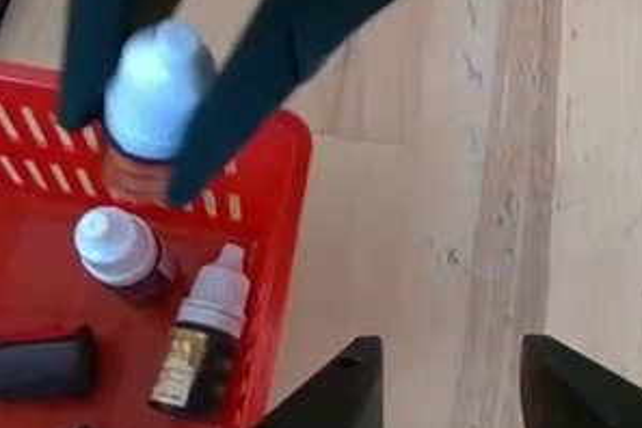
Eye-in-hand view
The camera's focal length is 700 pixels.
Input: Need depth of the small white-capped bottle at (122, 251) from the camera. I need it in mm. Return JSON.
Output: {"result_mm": 166}
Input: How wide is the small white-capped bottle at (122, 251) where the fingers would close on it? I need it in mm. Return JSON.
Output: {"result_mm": 18}
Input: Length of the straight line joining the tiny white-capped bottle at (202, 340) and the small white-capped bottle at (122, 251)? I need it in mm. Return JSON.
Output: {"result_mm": 31}
